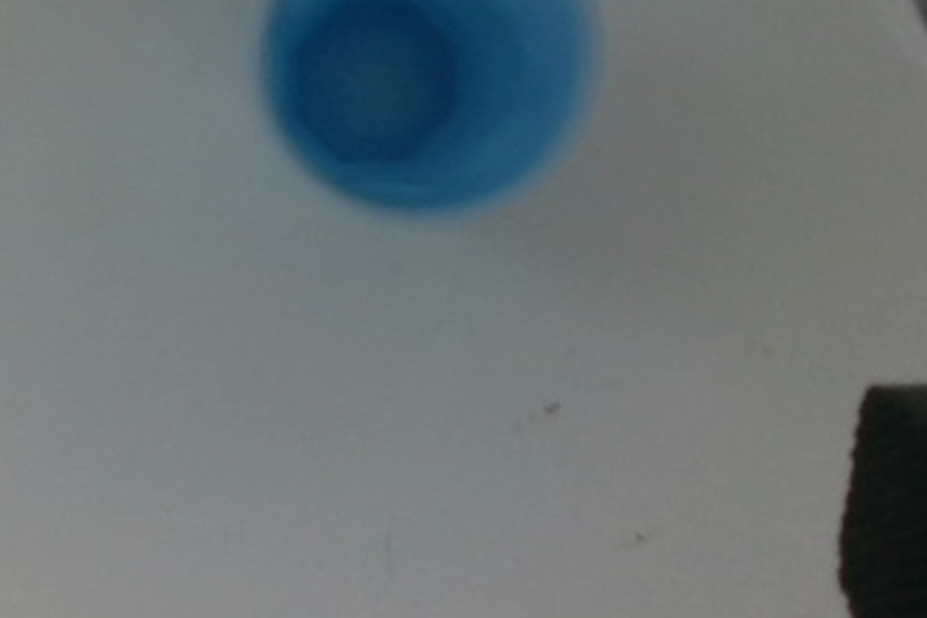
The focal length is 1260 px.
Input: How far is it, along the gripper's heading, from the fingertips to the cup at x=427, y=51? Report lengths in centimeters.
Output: The forward offset of the cup at x=427, y=51 from the gripper's fingertips along the tool axis is 21.9 cm.
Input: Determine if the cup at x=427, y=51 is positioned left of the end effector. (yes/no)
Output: no
